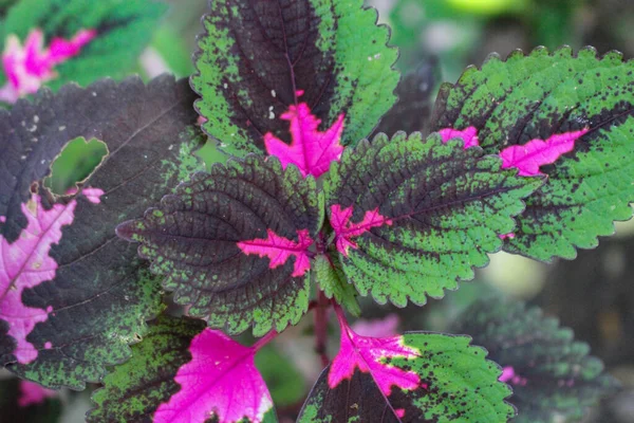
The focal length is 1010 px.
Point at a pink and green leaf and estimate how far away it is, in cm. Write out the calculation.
Location: (408, 382)
Edge pixels: (315, 384), (503, 384)
Apparent size = 503 − 315 = 188 px
True size ≈ 5.4 cm
Depth = focal length × true size / apparent size = 1010 × 5.4 / 188 = 29.0 cm
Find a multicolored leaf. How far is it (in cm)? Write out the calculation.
Location: (420, 215)
Edge pixels: (335, 234), (540, 183)
Apparent size = √((540 − 335)² + (234 − 183)²) = 211 px
True size ≈ 5.8 cm
Depth = focal length × true size / apparent size = 1010 × 5.8 / 211 = 27.8 cm
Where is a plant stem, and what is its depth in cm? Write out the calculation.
Location: (321, 327)
Edge pixels: (321, 291), (323, 366)
Apparent size = √((323 − 321)² + (366 − 291)²) = 75 px
True size ≈ 2.5 cm
Depth = focal length × true size / apparent size = 1010 × 2.5 / 75 = 33.7 cm
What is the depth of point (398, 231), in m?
0.285
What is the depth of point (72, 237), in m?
0.295
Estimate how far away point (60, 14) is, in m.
0.369
